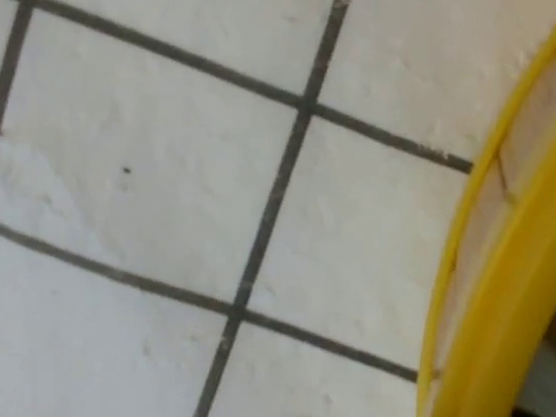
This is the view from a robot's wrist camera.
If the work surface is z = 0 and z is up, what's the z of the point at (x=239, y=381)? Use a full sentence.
Measured up from the work surface, the point at (x=239, y=381) is at 0.0 cm.
